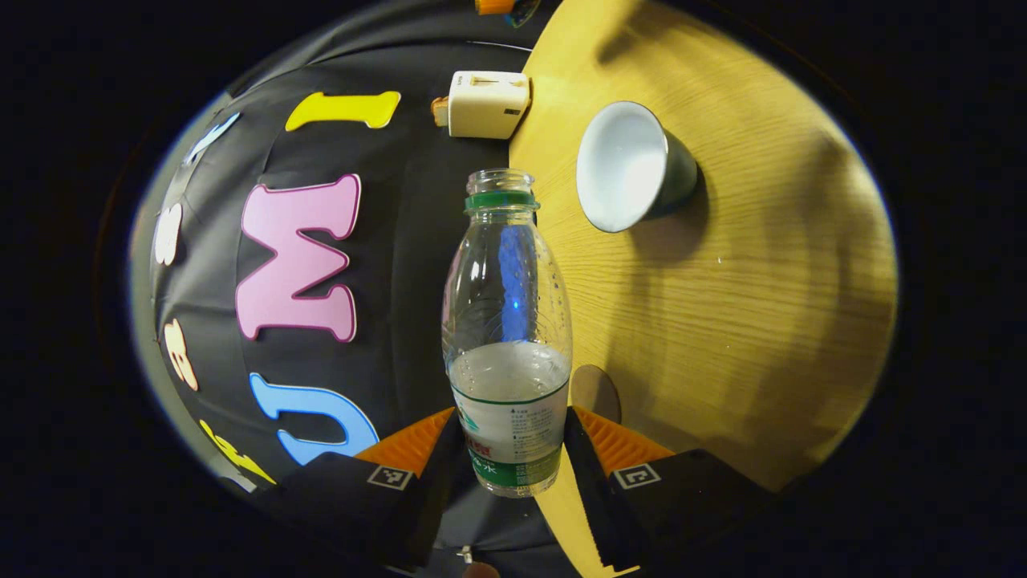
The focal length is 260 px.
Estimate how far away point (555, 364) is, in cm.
10.0
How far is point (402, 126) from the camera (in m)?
0.441
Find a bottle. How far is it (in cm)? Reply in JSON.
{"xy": [504, 302], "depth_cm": 9.4}
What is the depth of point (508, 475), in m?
0.103
